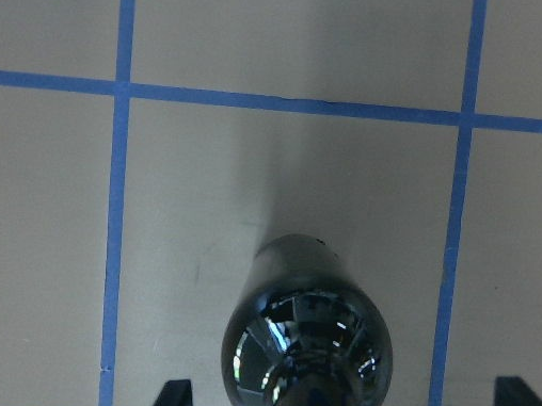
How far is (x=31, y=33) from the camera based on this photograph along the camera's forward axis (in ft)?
1.131

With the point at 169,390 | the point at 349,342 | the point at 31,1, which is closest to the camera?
the point at 169,390

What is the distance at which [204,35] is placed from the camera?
343 mm

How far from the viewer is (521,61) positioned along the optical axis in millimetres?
340

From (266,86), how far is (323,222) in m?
0.103

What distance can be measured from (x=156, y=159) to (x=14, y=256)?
0.122 m

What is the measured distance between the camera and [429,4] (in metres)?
0.338

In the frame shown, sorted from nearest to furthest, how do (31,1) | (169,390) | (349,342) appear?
(169,390), (349,342), (31,1)

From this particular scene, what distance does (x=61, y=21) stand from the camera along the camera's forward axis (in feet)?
1.128

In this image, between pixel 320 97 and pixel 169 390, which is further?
pixel 320 97

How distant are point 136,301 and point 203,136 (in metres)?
0.127

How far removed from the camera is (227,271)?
0.356 meters

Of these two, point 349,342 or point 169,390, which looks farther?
point 349,342

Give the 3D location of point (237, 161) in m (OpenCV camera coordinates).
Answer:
(-0.023, -0.029, 0.350)

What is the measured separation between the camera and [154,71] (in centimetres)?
34.6

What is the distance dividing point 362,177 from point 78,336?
0.765ft

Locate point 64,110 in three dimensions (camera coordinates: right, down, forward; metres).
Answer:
(-0.141, -0.064, 0.349)

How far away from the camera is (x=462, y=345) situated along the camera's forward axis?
35.7 centimetres

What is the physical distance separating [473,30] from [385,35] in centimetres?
6.2

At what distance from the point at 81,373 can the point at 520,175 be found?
0.348 metres

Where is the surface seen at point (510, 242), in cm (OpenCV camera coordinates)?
(17.5, 2.9, 35.0)

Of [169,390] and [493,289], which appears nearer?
[169,390]

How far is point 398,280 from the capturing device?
35.4 centimetres
